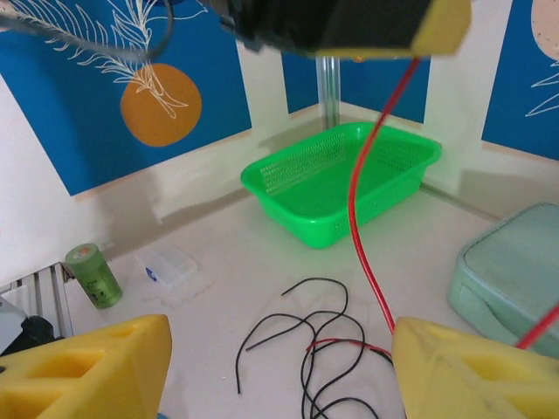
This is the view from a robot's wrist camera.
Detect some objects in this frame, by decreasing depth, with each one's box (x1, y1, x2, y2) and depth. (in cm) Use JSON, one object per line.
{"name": "green plastic basket", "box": [241, 122, 441, 249], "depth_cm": 80.2}
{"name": "blue poster", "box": [0, 0, 251, 195], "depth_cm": 62.6}
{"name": "blue poster", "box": [482, 0, 559, 160], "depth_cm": 55.3}
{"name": "green cylindrical can", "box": [66, 244, 122, 309], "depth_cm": 52.7}
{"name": "black wire", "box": [0, 0, 174, 62], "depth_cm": 50.0}
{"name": "black wire", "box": [235, 278, 379, 419], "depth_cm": 44.9}
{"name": "light green case", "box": [448, 203, 559, 359], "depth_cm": 41.3}
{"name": "red wire", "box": [515, 303, 559, 349], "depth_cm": 36.4}

